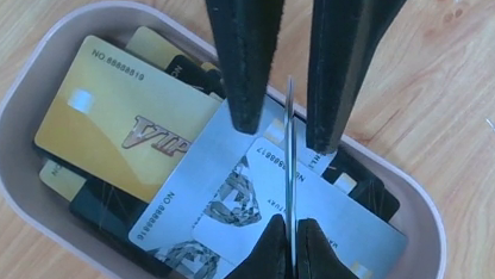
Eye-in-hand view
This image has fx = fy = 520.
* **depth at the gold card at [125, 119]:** 9 in
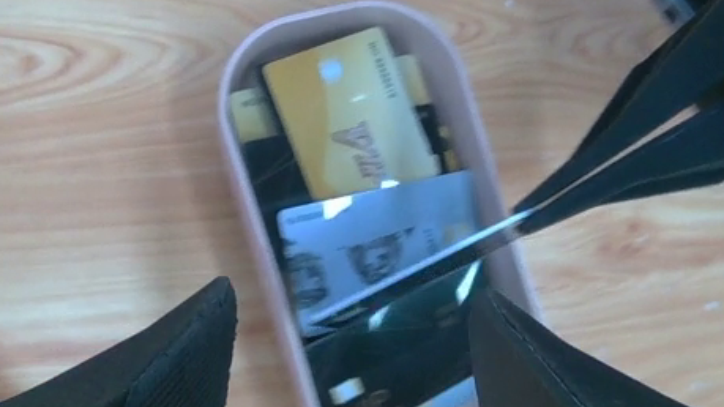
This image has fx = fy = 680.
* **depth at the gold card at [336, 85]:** 11 in
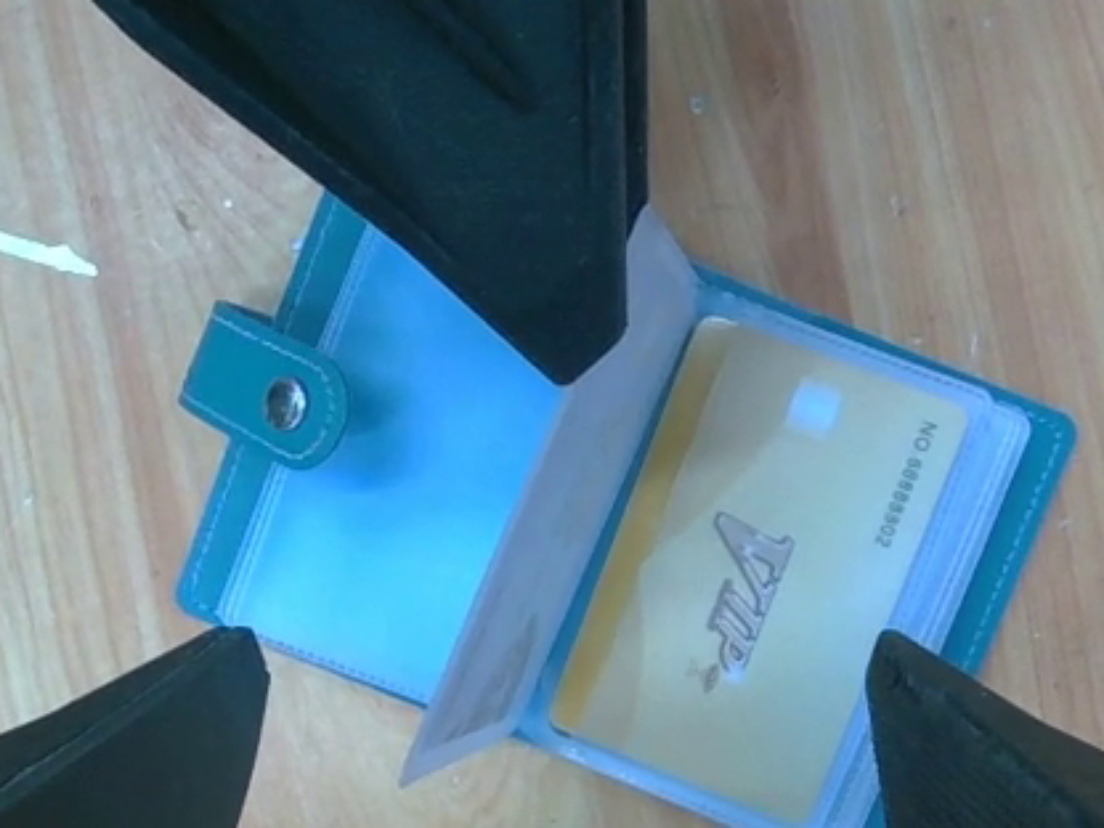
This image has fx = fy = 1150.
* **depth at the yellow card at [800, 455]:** 9 in
